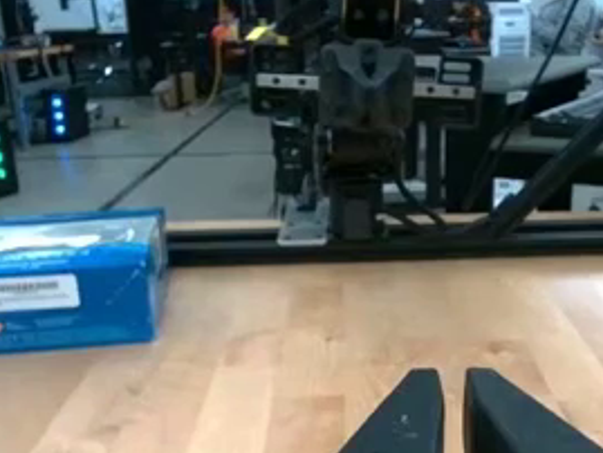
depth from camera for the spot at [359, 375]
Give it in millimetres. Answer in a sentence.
The spot at [359, 375] sits about 520 millimetres away.

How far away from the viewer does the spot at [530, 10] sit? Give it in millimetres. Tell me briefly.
Looks like 1677 millimetres.

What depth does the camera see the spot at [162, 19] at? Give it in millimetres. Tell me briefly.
Maybe 6054 millimetres.

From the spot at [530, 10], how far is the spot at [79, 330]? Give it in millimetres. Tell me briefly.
About 1421 millimetres.

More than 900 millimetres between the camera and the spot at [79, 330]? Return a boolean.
false

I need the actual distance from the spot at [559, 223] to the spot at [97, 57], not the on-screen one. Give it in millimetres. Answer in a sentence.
The distance is about 5692 millimetres.

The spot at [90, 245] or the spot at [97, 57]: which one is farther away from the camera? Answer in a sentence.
The more distant is the spot at [97, 57].

